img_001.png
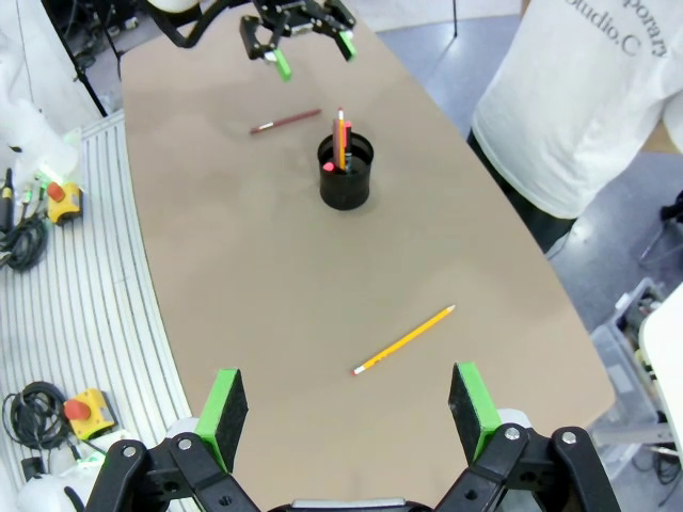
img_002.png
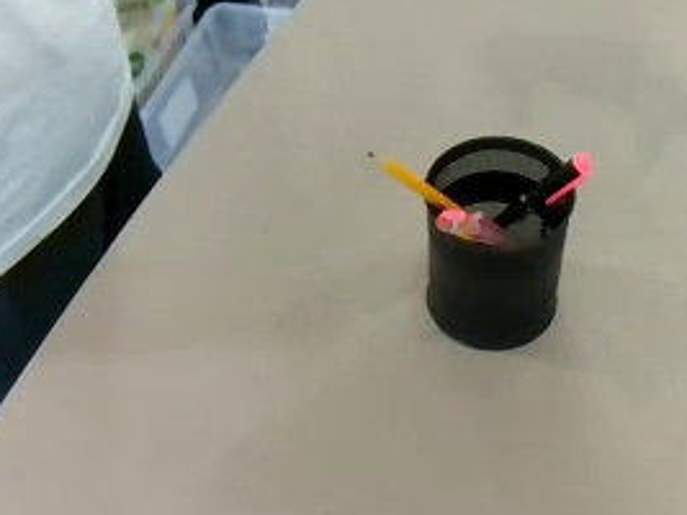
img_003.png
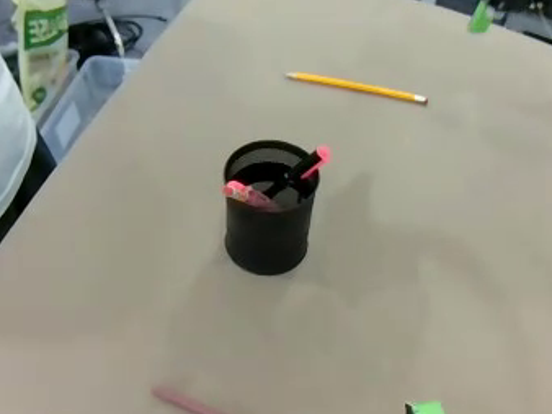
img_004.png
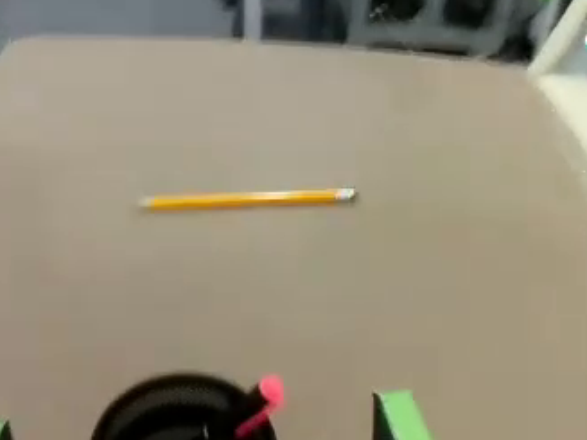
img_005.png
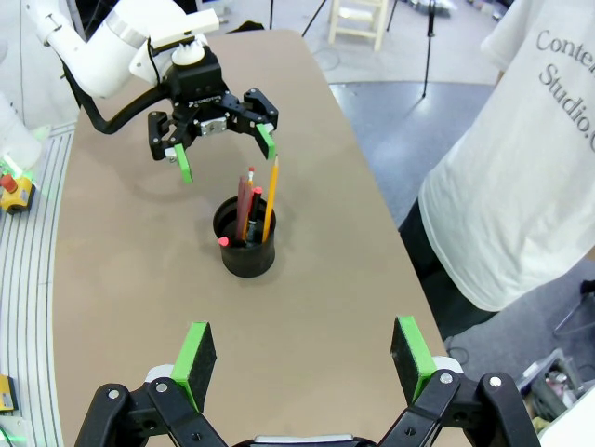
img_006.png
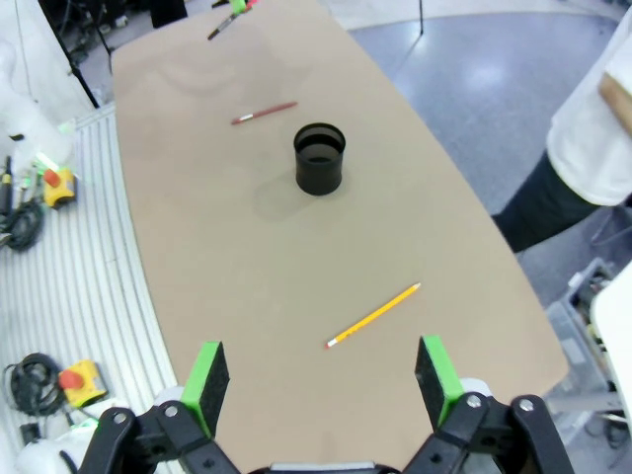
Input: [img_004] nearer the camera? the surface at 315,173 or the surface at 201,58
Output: surface at 315,173
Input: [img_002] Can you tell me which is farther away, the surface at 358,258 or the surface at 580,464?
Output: surface at 358,258
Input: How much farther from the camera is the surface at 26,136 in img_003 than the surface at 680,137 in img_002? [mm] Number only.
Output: 118
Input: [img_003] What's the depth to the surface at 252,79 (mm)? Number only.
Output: 740
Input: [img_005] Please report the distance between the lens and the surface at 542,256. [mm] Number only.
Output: 441
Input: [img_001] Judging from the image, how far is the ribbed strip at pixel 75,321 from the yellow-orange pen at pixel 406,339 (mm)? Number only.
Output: 671
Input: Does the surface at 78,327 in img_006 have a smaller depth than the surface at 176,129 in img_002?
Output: Yes.
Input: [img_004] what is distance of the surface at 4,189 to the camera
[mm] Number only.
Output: 507
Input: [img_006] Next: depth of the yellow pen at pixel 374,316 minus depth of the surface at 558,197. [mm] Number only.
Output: -258
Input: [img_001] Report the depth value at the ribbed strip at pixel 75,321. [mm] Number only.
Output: 683
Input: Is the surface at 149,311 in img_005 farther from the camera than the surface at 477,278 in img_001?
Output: No.
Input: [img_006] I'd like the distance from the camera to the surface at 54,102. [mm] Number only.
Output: 989
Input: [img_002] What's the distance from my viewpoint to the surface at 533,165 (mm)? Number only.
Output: 523
